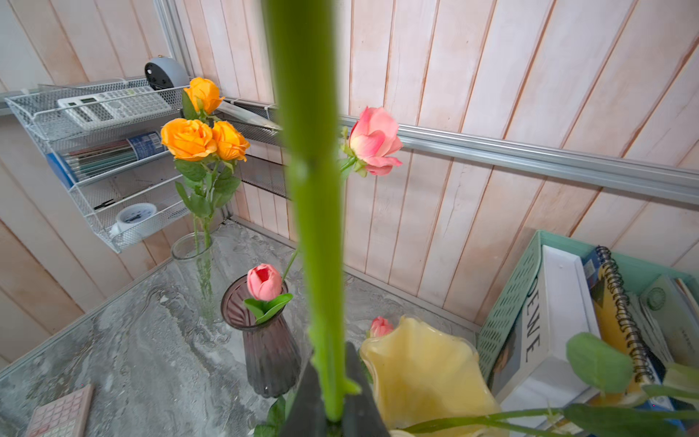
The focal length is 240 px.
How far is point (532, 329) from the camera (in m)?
0.302
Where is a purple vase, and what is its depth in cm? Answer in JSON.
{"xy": [273, 357], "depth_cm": 40.9}
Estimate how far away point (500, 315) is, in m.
0.446
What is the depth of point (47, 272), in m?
0.551
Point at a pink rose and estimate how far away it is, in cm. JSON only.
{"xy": [375, 141], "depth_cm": 27.5}
